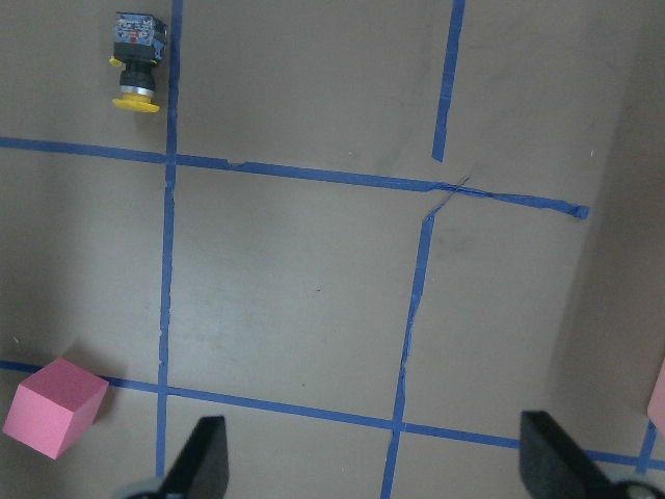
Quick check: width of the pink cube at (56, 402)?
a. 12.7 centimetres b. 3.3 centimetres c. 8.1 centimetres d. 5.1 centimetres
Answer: c
